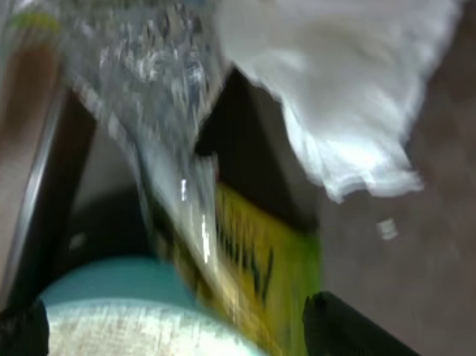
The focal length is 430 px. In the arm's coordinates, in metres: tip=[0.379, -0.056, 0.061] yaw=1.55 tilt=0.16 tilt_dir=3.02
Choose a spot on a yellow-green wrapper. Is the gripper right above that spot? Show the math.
Yellow-green wrapper: pixel (245, 262)
Going straight down, the gripper lands at: (171, 203)
Error right in the image: about 0.022 m
Error up in the image: about -0.005 m
Image right, in the arm's axes = (cos(yaw), sin(yaw)) = (cos(1.55), sin(1.55)) = (0.021, 1.000)
Image up, in the arm's axes = (-sin(yaw), cos(yaw)) = (-1.000, 0.021)
Move = error right * image right + error up * image up = 0.022 * (0.021, 1.000) + (-0.005) * (-1.000, 0.021) = (0.005, 0.022) m
New position = tip + move = (0.379, -0.056) + (0.005, 0.022) = (0.384, -0.034) m
Length of the move = sqrt(0.005^2 + 0.022^2) = 0.023 m
Lined up (within 0.02 m)? 0.023 >= 0.02, so no
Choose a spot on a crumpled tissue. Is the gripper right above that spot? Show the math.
Crumpled tissue: pixel (344, 37)
Going straight down, the gripper lands at: (171, 203)
Error right in the image: about 0.051 m
Error up in the image: about 0.060 m
Image right, in the arm's axes = (cos(yaw), sin(yaw)) = (cos(1.55), sin(1.55)) = (0.021, 1.000)
Image up, in the arm's axes = (-sin(yaw), cos(yaw)) = (-1.000, 0.021)
Move = error right * image right + error up * image up = 0.051 * (0.021, 1.000) + 0.060 * (-1.000, 0.021) = (-0.059, 0.052) m
New position = tip + move = (0.379, -0.056) + (-0.059, 0.052) = (0.320, -0.004) m
Length of the move = sqrt((-0.059)^2 + 0.052^2) = 0.079 m
Lined up (within 0.02 m)? 0.079 >= 0.02, so no
